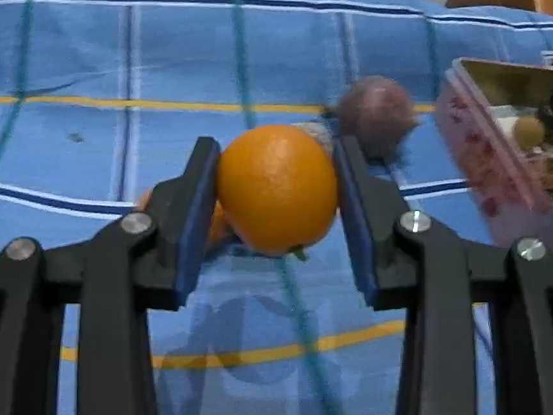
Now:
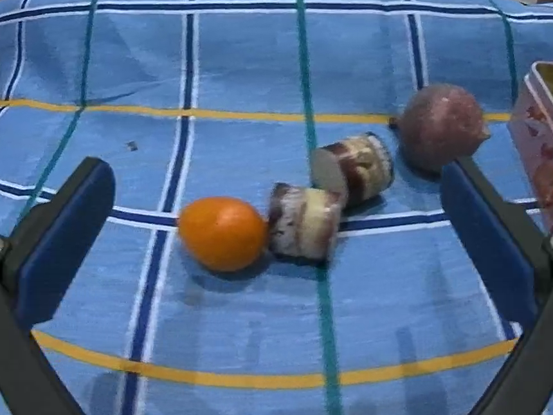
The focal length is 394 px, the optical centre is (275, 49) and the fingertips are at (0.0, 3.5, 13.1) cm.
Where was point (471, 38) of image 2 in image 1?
[398, 36]
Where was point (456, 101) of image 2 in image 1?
[390, 92]
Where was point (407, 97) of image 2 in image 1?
[339, 89]
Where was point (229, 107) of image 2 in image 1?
[170, 97]
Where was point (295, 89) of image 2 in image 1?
[233, 81]
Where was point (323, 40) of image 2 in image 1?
[260, 35]
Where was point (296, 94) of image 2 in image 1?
[234, 86]
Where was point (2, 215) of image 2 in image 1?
out of view
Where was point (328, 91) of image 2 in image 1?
[265, 83]
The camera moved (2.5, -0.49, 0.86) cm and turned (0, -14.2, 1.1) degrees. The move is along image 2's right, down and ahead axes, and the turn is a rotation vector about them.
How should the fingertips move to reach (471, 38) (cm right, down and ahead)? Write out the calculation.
In image 1: (398, 36)
Lens distortion: too large to triangulate
Depth: about 25.8 cm
Right of the camera: about 14.1 cm
Down from the camera: about -0.8 cm
Offset = (right, down, depth) - fingertips = (14.1, -0.8, 25.8) - (0.0, 3.5, 13.1) = (14.1, -4.3, 12.7) cm
Between the fingers? no
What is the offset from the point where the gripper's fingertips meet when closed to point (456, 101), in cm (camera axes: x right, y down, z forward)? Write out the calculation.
In image 1: (390, 92)
Lens distortion: too large to triangulate
Depth: about 19.3 cm
Right of the camera: about 9.6 cm
Down from the camera: about 2.8 cm
Offset = (right, down, depth) - fingertips = (9.6, 2.8, 19.3) - (0.0, 3.5, 13.1) = (9.6, -0.7, 6.2) cm
Between the fingers? no
